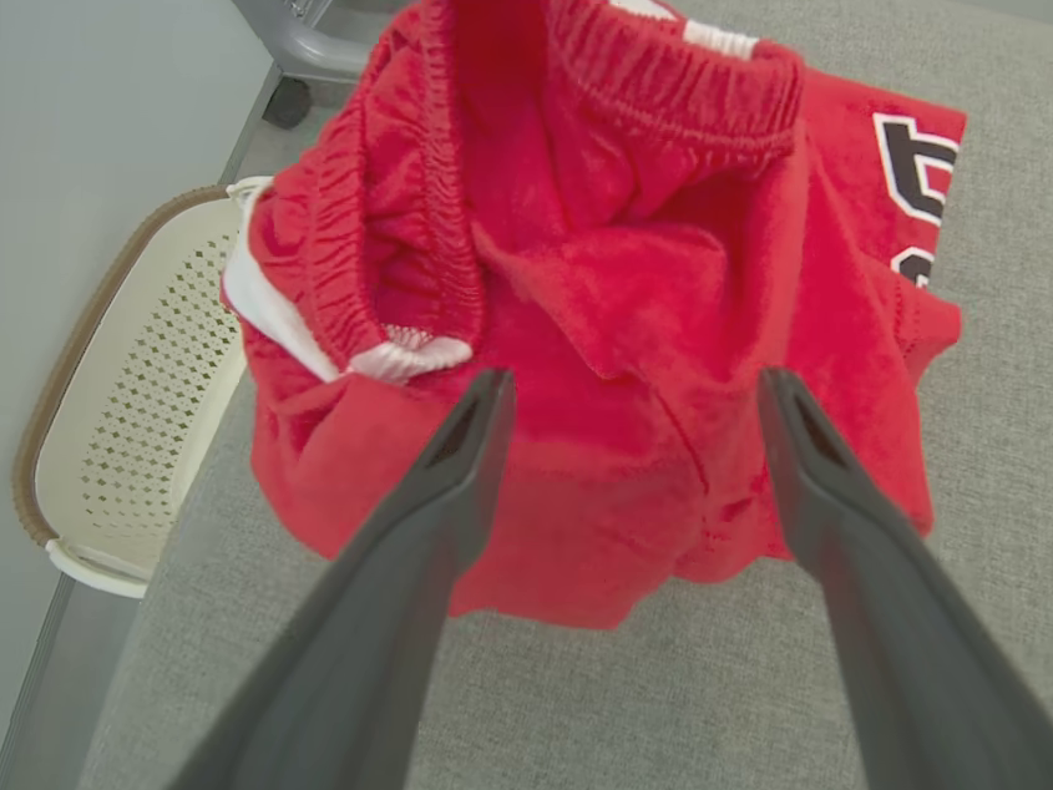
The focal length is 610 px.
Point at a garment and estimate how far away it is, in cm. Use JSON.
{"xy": [618, 234], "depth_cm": 13.2}
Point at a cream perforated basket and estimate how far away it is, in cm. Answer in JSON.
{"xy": [131, 409], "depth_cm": 48.4}
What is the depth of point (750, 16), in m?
0.289
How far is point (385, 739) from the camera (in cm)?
6.2
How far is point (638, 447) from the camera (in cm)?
11.4
